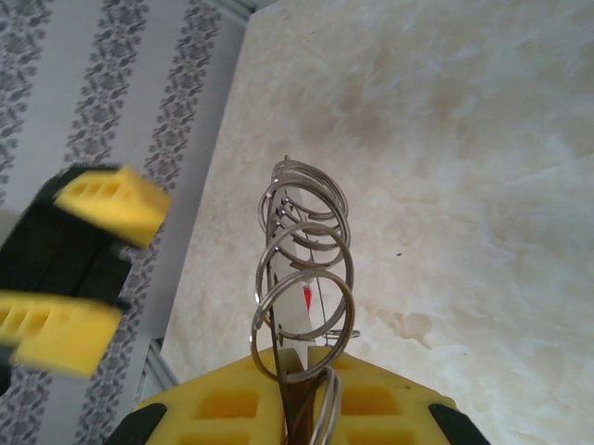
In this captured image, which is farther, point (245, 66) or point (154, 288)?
point (154, 288)

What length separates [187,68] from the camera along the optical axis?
0.72 meters

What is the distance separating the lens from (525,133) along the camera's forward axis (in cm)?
28.7

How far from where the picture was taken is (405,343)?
33.3cm

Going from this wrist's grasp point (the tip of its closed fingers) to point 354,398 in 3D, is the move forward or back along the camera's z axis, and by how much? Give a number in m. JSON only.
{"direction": "back", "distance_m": 0.022}

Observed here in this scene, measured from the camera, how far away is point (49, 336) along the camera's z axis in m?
0.15

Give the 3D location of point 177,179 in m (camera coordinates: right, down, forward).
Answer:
(-0.247, -0.098, 0.755)

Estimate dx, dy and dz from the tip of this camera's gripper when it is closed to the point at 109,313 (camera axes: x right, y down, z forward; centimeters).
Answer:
(-8.2, 0.3, 6.4)

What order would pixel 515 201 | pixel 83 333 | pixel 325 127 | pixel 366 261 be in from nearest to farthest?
pixel 83 333
pixel 515 201
pixel 366 261
pixel 325 127

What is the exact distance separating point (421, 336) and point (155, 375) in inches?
24.08

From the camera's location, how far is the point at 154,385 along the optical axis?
732 mm

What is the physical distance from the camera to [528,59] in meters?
0.30

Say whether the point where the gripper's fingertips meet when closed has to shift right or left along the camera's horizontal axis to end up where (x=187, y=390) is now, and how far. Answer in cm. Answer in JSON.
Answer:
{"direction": "left", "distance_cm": 2.1}

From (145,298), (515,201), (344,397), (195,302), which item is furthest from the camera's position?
(145,298)

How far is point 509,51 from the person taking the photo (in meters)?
0.31

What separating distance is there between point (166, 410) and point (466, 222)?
30.2 cm

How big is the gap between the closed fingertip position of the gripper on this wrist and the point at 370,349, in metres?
0.29

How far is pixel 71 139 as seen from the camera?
0.63m

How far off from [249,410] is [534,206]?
0.920ft

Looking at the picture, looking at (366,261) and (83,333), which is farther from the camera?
(366,261)

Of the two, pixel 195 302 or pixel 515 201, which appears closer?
pixel 515 201

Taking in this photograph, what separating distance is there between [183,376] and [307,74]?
54.6cm

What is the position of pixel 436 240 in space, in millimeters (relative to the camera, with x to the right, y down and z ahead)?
(126, 13, 328)

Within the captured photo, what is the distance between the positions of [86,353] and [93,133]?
60.4cm

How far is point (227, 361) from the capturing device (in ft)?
1.79

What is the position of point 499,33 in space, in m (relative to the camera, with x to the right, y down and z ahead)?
(0.179, -0.170, 0.318)

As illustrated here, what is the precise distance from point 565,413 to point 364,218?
0.761 ft
